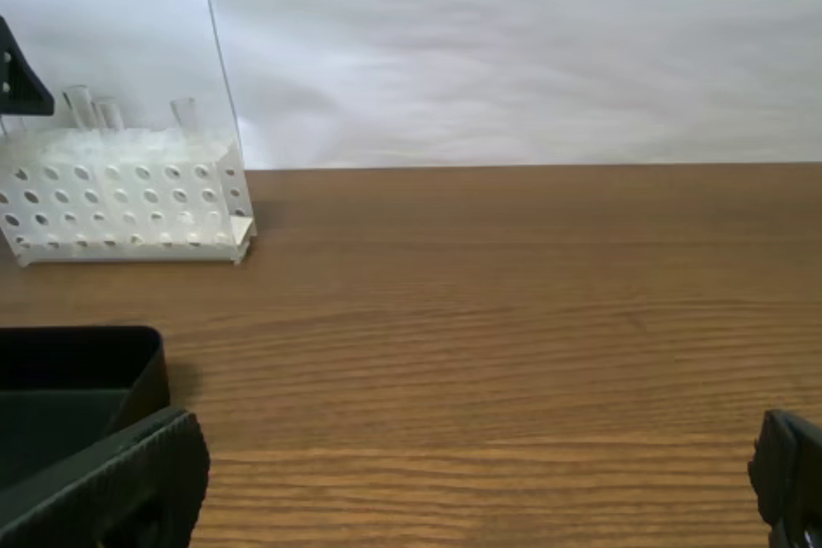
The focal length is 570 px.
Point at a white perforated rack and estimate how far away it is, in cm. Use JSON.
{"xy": [127, 195], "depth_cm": 41.8}
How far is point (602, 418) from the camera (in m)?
0.323
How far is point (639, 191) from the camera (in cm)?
58.1
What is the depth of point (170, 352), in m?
0.365
